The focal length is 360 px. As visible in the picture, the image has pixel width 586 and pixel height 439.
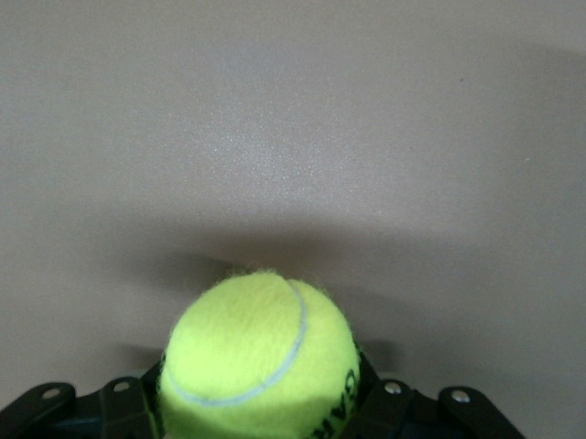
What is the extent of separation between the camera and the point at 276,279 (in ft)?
0.39

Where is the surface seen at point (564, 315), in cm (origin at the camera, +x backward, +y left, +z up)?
(-16.1, -12.3, -4.4)

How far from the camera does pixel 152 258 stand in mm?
153

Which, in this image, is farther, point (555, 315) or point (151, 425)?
point (555, 315)

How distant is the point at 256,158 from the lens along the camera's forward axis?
0.504 feet

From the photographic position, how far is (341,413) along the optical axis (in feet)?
0.33

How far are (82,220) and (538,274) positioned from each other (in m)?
0.20

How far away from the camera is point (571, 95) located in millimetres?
158

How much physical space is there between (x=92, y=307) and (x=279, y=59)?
13.5 cm

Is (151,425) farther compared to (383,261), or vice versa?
(383,261)

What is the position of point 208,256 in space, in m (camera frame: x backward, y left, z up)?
(-0.154, 0.038, -0.016)

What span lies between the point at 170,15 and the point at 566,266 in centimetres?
20.8

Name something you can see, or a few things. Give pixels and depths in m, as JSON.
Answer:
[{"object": "ball", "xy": [257, 361], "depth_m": 0.098}]

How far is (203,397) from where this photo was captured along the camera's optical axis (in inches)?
3.80

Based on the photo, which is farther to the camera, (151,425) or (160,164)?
(160,164)

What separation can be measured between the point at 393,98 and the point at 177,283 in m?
0.12

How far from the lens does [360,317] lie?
15.7cm

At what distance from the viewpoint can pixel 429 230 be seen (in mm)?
157
